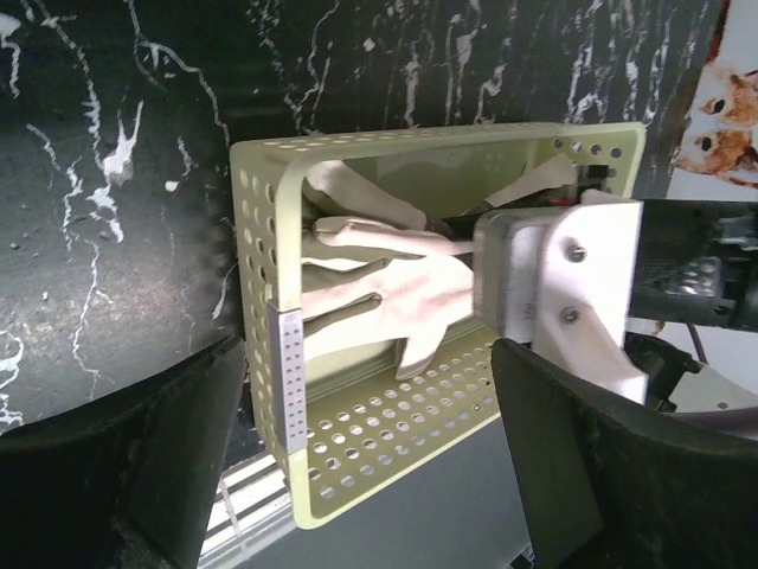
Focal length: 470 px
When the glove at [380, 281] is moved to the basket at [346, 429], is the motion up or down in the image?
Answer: down
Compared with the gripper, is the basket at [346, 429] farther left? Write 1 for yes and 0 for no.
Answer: 1
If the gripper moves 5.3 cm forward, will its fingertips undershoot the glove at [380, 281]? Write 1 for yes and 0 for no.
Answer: 1
